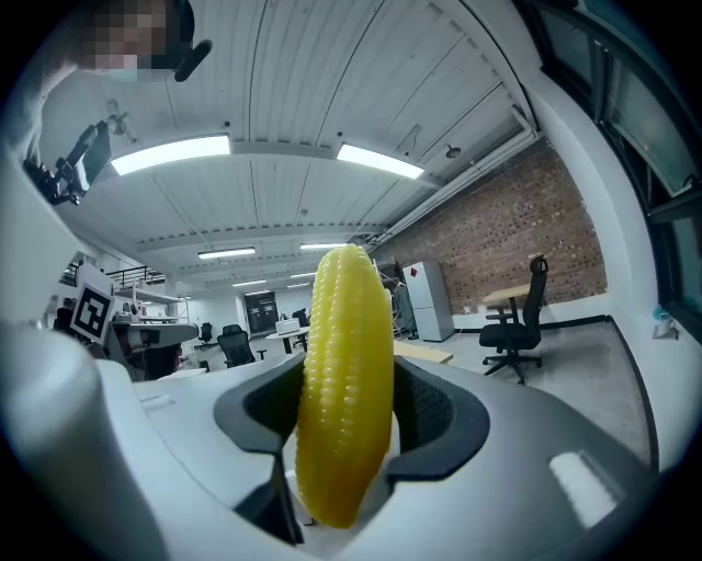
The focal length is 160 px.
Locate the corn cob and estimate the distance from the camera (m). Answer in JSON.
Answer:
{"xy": [342, 384], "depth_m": 0.059}

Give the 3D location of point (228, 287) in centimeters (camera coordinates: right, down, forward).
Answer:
(-406.0, 48.0, 468.4)

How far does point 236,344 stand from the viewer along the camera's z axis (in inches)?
85.45

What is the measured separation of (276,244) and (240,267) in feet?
4.643

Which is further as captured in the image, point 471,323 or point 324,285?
point 471,323

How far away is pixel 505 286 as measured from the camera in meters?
2.038

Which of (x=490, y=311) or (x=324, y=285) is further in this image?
(x=490, y=311)

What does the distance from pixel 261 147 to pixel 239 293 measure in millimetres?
4837

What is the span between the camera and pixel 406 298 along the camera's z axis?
3318mm

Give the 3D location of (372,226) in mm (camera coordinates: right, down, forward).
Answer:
(500, -1181, 4066)

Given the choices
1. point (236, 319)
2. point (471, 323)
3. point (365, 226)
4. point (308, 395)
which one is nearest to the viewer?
point (308, 395)

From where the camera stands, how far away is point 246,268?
4.311 meters

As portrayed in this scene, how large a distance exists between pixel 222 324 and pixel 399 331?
5.381 meters

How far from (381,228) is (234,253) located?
135.12 inches

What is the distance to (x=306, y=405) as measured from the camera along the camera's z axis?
0.064m

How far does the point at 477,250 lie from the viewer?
2.387 metres

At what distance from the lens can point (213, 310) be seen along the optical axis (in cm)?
438.2

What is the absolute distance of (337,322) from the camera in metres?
0.073
